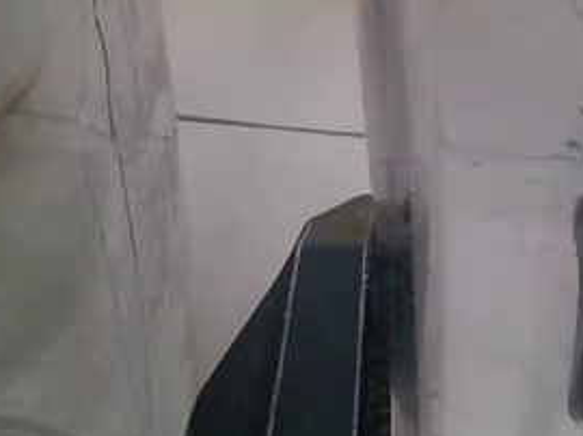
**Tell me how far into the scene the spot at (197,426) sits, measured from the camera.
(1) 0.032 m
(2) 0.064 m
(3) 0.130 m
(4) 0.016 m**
2

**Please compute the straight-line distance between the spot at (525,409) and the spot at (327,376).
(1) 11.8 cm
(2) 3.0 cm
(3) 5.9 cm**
2

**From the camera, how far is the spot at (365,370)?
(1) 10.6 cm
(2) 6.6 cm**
2

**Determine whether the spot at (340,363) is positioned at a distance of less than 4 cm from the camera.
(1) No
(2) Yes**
1

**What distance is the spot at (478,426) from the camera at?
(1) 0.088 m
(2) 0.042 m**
1

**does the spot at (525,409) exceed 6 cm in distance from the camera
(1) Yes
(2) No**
1

